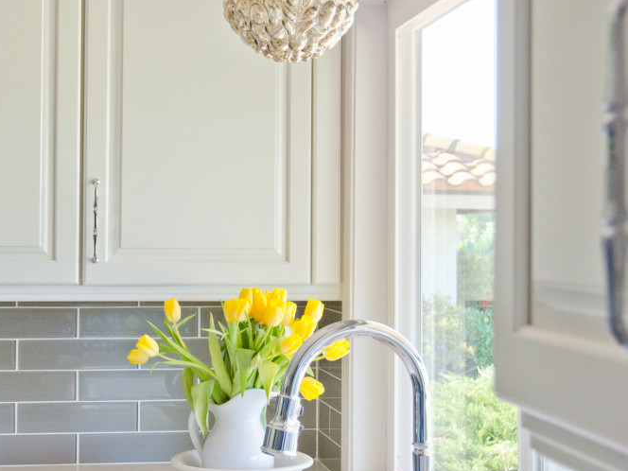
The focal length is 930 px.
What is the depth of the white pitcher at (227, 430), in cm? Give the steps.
Edge pixels: (188, 429), (264, 429)
Real span ≈ 15.5 cm
Span in pixels = 264 - 188 = 76 px
Depth = focal length × real span / span in pixels = 930 × 15.5 / 76 = 189.7 cm
